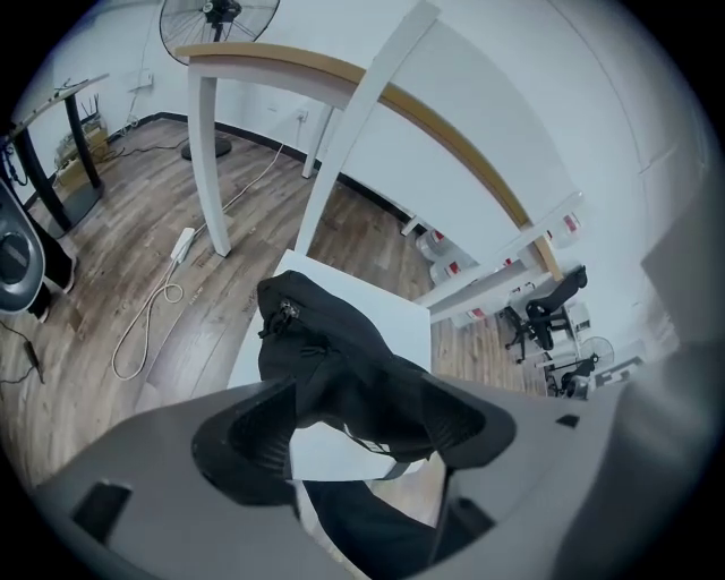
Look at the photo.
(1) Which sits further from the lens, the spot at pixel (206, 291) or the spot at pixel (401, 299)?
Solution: spot at pixel (206, 291)
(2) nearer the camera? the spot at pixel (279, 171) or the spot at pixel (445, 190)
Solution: spot at pixel (445, 190)
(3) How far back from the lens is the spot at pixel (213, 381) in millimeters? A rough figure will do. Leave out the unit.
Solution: 480
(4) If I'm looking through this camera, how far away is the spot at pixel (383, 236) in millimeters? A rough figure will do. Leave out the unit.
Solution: 1264
